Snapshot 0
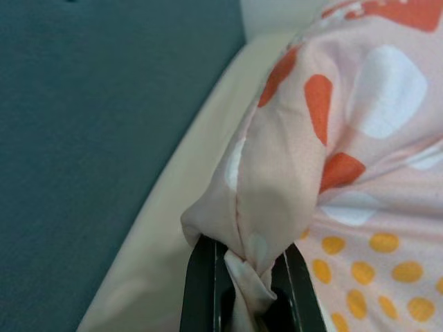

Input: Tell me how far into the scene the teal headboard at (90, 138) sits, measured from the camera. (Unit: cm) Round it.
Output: 31 centimeters
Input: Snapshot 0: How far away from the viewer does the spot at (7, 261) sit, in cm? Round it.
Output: 27 centimeters
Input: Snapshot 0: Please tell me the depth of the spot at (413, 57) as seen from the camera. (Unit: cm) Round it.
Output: 9 centimeters
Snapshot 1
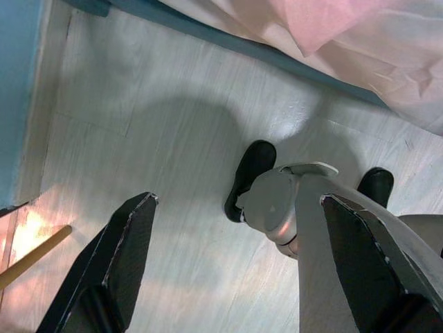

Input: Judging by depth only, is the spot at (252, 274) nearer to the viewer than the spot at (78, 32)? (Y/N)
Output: N
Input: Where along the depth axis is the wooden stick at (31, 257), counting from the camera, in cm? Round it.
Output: 53 centimeters
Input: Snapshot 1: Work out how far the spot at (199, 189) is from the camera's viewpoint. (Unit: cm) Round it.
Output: 64 centimeters
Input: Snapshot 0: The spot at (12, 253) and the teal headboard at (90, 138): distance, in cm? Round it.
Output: 13 centimeters
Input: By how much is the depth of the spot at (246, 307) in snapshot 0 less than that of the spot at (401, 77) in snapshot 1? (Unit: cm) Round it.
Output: 19 centimeters
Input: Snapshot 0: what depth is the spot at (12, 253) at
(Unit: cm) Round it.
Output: 27 centimeters
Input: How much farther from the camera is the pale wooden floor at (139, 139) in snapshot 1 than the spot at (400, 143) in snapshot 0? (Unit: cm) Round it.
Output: 52 centimeters
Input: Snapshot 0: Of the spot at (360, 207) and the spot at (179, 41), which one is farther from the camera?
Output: the spot at (179, 41)
